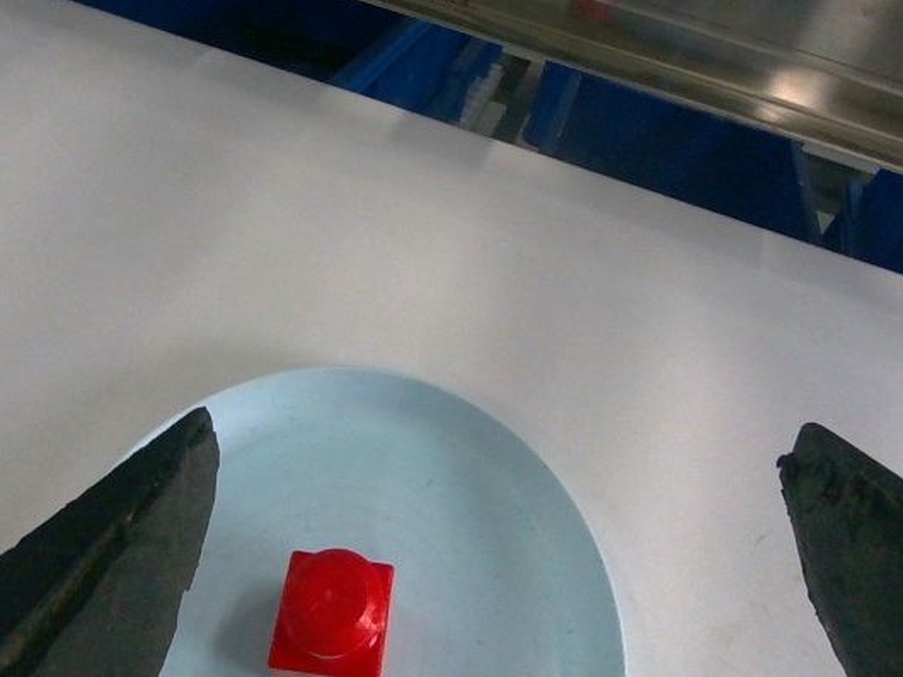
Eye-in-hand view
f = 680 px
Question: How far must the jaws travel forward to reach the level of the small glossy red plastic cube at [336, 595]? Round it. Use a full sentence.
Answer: The small glossy red plastic cube at [336, 595] lies ahead of the gripper tips, along the gripper axis, by 4 centimeters.

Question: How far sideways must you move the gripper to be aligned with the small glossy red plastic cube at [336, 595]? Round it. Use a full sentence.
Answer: Lining my fingers up with the small glossy red plastic cube at [336, 595] takes a sideways move of 4 centimeters to the left.

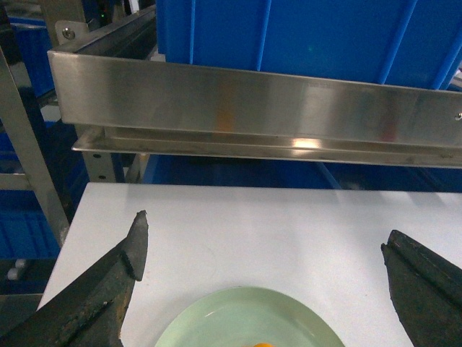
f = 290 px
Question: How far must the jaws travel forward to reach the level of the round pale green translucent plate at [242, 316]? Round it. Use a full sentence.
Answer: The round pale green translucent plate at [242, 316] lies ahead of the gripper tips, along the gripper axis, by 10 centimeters.

